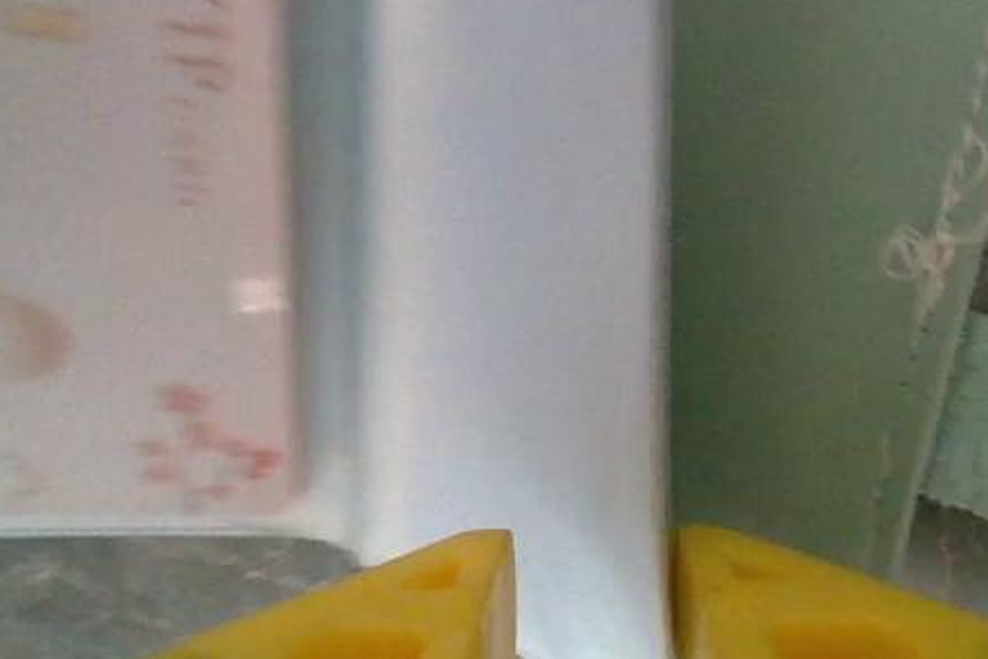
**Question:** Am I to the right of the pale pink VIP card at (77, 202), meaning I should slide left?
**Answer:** Yes.

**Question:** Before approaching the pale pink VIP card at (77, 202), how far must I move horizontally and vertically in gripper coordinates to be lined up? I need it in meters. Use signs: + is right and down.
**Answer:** (-0.064, -0.029)

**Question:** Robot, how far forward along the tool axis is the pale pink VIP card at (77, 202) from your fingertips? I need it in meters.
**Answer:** 0.030

